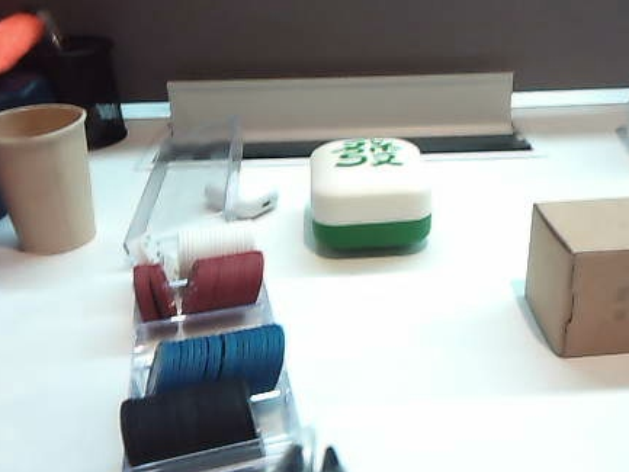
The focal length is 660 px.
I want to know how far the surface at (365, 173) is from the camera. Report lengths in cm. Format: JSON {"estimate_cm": 45.4}
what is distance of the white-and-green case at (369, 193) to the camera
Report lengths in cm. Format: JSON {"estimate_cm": 44.5}
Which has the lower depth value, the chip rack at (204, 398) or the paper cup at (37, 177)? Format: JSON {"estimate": "chip rack"}
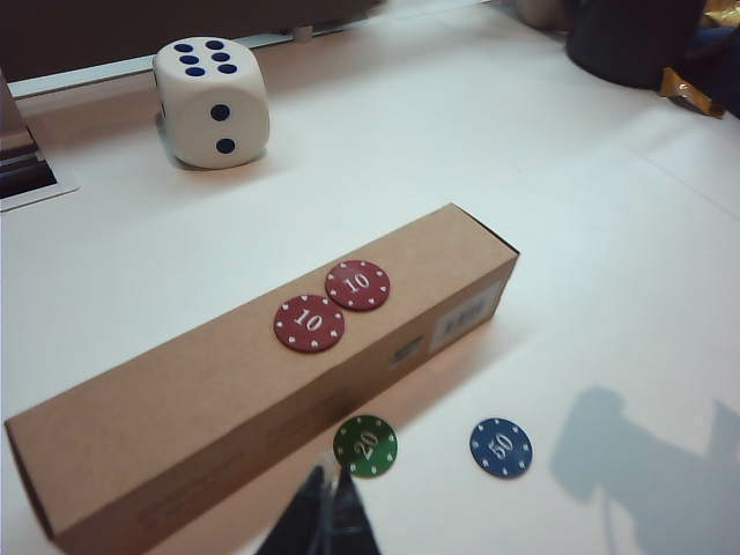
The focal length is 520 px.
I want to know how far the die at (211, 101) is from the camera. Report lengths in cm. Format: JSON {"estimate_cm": 41.9}
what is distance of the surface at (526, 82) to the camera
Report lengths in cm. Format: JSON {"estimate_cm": 64.2}
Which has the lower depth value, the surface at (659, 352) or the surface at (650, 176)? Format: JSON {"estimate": "surface at (659, 352)"}
